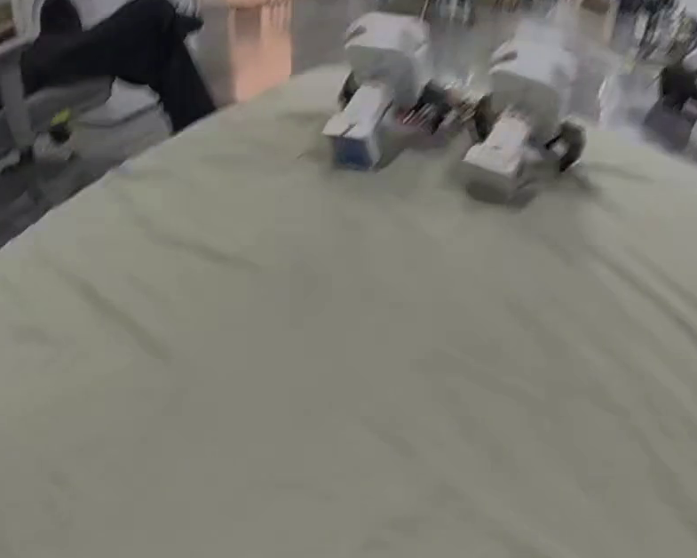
### Determine the additional camera distance of the spot at pixel (600,163) over the spot at pixel (341,315). Round it.
Roughly 0.36 m.

### Can you tell me whether the spot at pixel (336,32) or the spot at pixel (635,426) is closer to the camera?
The spot at pixel (635,426).

### Estimate how far from the lens the spot at pixel (276,87) is. Round it.
Roughly 0.88 m.

### Camera distance of the spot at pixel (405,277)? Round it.
Roughly 0.45 m.

### Tell me how far into the scene the spot at pixel (244,293) sits, measured from the camera. Round it.
Roughly 0.42 m.

